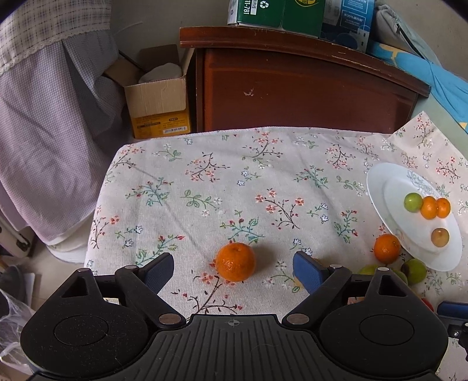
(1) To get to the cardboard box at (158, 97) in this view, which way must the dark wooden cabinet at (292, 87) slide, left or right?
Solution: Left.
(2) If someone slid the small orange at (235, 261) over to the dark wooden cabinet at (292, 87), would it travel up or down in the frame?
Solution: Up.
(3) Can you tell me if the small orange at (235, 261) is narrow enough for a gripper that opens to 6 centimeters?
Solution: Yep.
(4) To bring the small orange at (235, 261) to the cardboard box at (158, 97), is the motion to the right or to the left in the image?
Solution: Left.
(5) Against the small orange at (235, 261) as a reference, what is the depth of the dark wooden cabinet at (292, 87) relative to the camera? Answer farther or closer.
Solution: Farther.
